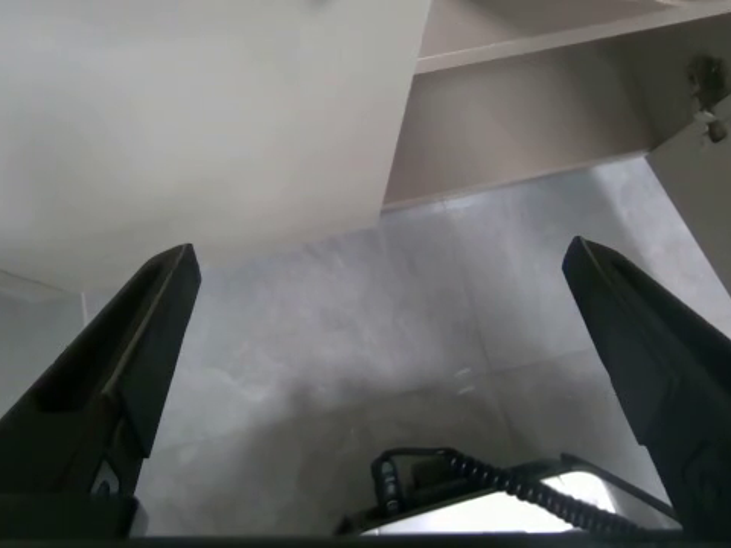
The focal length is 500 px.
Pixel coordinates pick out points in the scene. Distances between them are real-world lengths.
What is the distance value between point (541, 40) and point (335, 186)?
20.7 cm

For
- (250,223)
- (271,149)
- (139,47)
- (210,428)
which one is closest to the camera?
(139,47)

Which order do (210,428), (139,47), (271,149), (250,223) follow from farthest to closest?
(210,428)
(250,223)
(271,149)
(139,47)

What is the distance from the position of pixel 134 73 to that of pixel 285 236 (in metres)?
0.37

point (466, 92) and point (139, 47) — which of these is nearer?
point (139, 47)

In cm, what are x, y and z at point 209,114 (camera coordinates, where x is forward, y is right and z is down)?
(28.7, -9.2, -9.3)

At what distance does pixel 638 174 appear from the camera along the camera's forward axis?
0.77 meters

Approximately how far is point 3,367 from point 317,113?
450mm

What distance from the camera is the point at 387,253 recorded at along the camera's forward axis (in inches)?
28.90

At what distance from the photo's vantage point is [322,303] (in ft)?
2.35

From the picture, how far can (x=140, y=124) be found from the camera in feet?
0.91

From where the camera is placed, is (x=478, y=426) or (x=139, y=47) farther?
(x=478, y=426)

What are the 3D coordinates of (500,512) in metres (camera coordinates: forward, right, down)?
(0.452, 0.123, 0.218)

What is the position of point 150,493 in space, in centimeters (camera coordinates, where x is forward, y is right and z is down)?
(65.3, -29.3, 29.9)

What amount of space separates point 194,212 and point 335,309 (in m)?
0.31

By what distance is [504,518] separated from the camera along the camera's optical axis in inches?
17.79

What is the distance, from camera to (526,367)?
2.338 feet

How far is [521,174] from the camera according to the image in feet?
2.04

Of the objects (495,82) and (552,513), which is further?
(495,82)

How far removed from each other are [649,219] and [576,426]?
0.33 meters

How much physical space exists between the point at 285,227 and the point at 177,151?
0.789 ft

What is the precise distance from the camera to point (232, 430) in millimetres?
674

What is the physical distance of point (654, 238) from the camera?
29.89 inches
